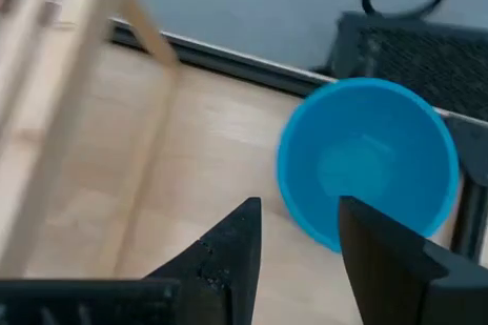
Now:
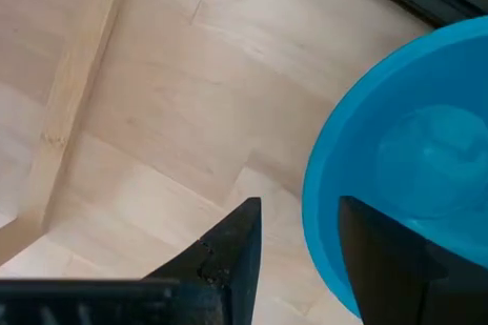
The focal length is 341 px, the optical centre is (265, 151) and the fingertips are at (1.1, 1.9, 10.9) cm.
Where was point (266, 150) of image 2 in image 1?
[255, 192]
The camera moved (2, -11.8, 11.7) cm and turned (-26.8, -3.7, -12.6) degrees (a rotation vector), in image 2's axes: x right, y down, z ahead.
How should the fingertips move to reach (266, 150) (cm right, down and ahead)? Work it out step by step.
In image 1: (255, 192)
Lens distortion: small
With the camera's turn undone = (255, 192) rotated by (26.8, 3.7, 12.6) degrees = (287, 28)
Disparity in y = 28 - 150 = -122 px
Pixels from centre = 28 - 151 = -123 px
Depth = (focal length × move down - pixels from centre × move ahead) / disparity = (341 × (-11.8) - (-123) × 11.7) / (-122) = (-4023.8 - (-1439.1)) / (-122) = -2584.7 / (-122) = 21.2 cm
Right of the camera = (x - centre x) × depth / focal length = (266 - 265) × 21.2 / 341 = 0.1 cm
Down from the camera = (y - centre y) × depth / focal length = (150 - 151) × 21.2 / 341 = -0.1 cm
Offset = (right, down, depth) - fingertips = (0.1, -0.1, 21.2) - (1.1, 1.9, 10.9) = (-1.0, -2.0, 10.3) cm
Between the fingers? no
